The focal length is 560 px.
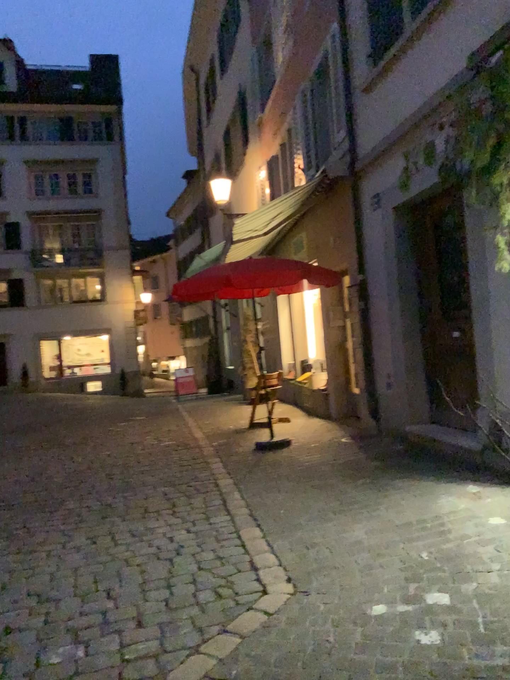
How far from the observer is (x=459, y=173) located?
3.78 m

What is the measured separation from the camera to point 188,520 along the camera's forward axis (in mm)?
4055

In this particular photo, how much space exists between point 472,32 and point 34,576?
15.3ft

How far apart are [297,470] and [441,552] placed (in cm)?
207

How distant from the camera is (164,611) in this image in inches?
109

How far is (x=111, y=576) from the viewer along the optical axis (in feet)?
10.6

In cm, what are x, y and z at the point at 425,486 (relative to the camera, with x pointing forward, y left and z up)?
(411, -124, -112)

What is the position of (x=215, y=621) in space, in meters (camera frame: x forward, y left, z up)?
(2.62, 0.18, -1.34)

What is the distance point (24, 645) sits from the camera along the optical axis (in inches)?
100

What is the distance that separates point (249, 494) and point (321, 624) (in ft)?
6.66

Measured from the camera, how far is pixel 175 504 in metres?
4.44

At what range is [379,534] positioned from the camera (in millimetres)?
3379

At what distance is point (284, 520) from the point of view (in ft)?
12.5

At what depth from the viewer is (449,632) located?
2.30 m

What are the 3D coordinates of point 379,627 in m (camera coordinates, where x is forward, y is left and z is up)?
(2.40, -0.54, -1.25)
